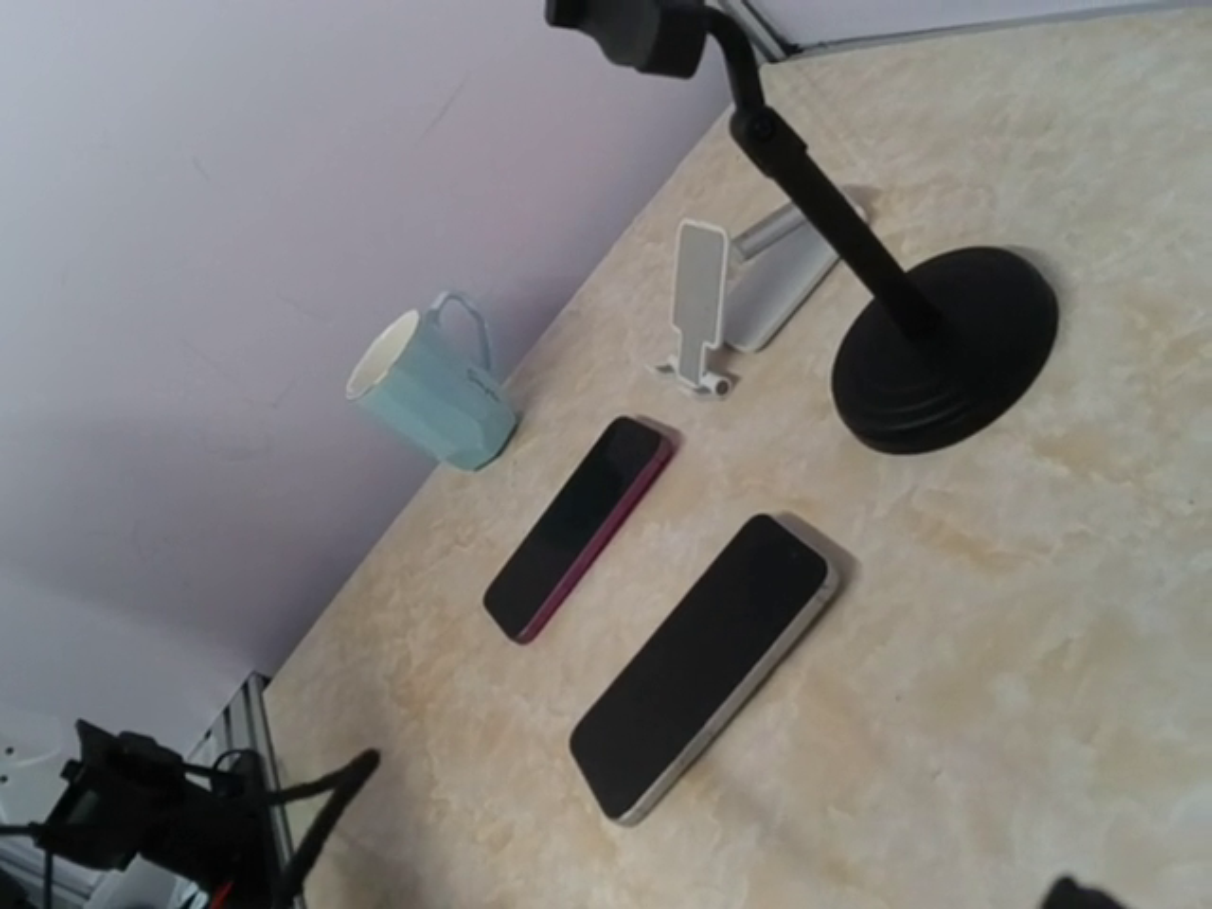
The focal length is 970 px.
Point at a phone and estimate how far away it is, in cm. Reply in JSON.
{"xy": [767, 586], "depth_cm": 41.3}
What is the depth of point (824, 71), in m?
0.72
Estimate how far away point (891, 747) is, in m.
0.33
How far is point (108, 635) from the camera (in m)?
0.77
